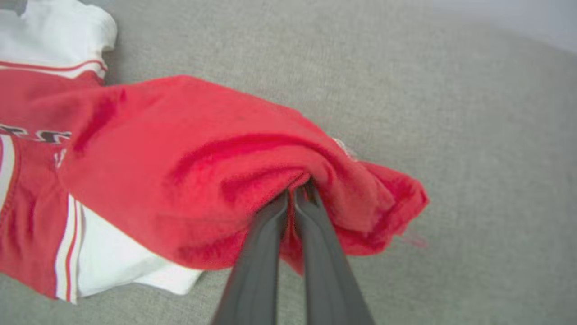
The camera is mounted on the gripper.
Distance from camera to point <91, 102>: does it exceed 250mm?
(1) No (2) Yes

1

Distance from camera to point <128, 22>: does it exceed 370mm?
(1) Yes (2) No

2

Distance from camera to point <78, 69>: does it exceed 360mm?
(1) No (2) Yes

1

